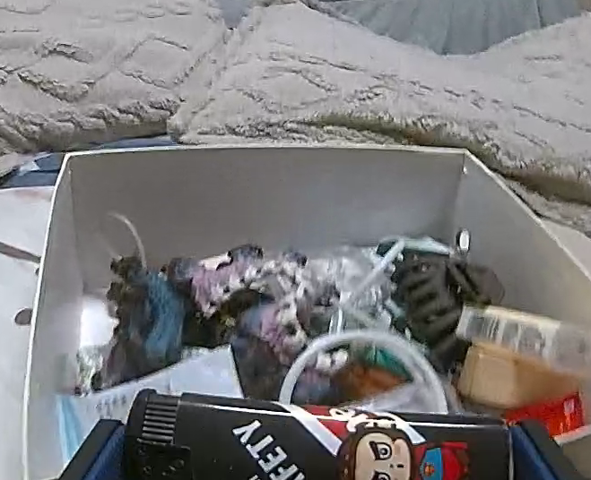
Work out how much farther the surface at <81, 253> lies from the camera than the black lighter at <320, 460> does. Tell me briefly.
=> Estimated 0.275 m.
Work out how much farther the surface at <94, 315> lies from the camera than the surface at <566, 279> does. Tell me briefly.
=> Estimated 0.055 m.
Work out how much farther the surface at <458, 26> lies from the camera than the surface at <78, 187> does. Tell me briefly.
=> Estimated 0.575 m.
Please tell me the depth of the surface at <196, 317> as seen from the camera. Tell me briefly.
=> Close to 0.303 m.
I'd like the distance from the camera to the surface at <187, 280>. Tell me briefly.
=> Depth: 0.301 m.
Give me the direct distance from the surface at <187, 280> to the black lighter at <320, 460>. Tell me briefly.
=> It's about 0.211 m.
